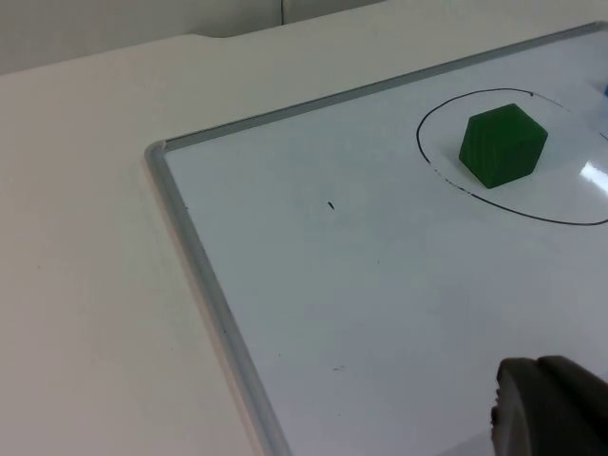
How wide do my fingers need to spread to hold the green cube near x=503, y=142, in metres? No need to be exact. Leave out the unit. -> 0.08
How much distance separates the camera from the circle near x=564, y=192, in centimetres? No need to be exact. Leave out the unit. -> 54
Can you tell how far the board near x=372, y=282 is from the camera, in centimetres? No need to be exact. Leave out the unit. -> 47
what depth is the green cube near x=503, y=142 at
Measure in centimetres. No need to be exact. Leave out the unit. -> 50
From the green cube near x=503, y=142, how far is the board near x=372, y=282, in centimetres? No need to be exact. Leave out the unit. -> 17
